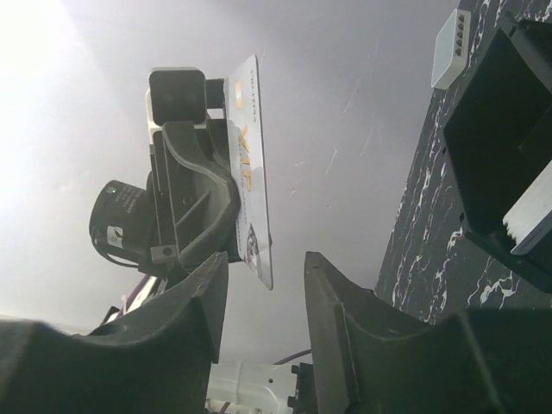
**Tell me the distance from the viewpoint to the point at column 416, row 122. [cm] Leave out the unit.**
72.6

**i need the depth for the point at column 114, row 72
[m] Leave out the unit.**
0.735

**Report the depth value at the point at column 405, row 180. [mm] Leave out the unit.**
757

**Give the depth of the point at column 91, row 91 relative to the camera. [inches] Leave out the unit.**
29.4

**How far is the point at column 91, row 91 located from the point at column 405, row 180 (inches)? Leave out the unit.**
25.9

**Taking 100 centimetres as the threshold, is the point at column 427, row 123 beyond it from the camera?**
No.

